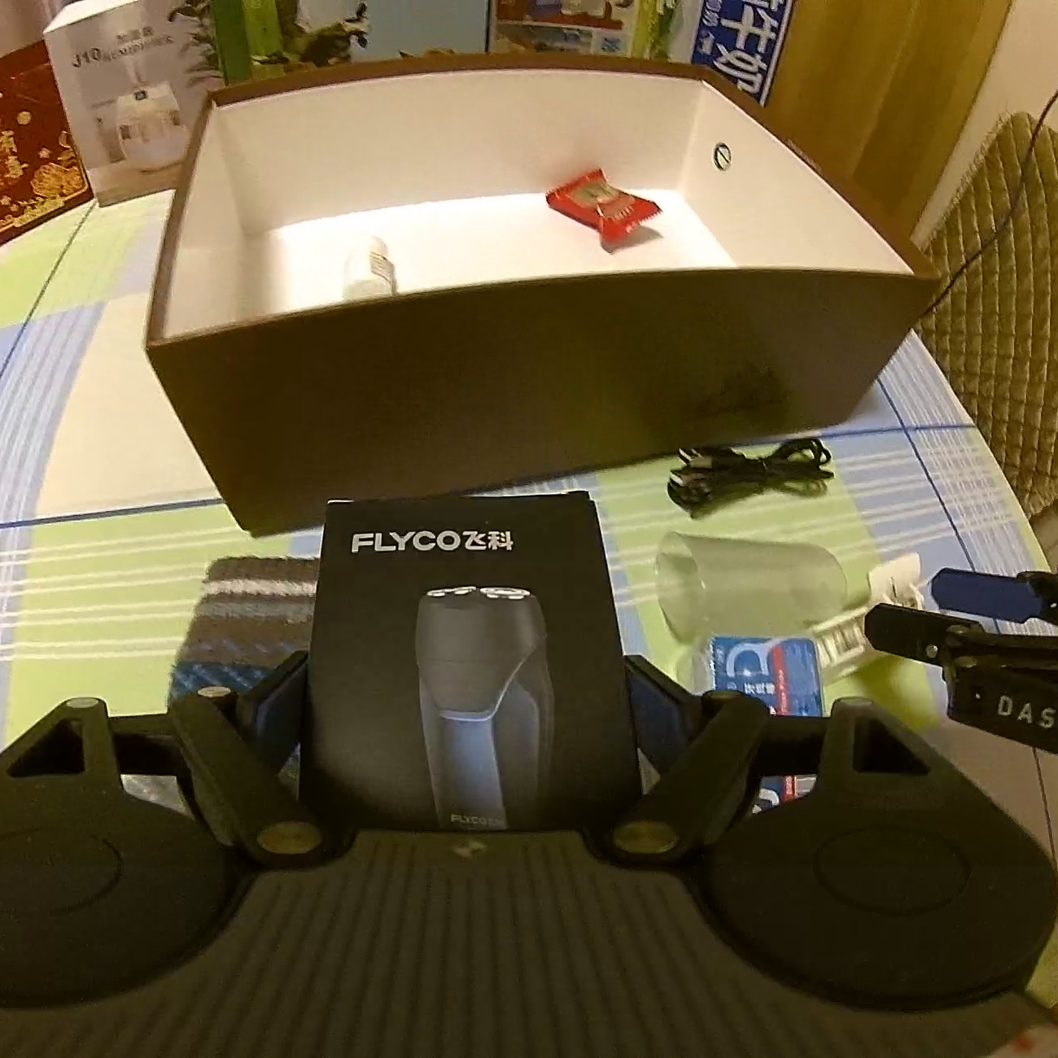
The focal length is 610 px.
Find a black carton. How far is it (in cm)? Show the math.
Pixel: (423, 626)
Opposite edges: (309, 670), (622, 658)
Apparent size = sqrt((622 - 309)**2 + (670 - 658)**2) = 313 px
Actual size ~ 6.5 cm
Depth = focal length * actual size / apparent size = 610 * 6.5 / 313 = 12.7 cm
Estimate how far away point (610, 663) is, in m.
0.121
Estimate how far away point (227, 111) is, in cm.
28.2
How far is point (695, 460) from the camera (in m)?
0.265
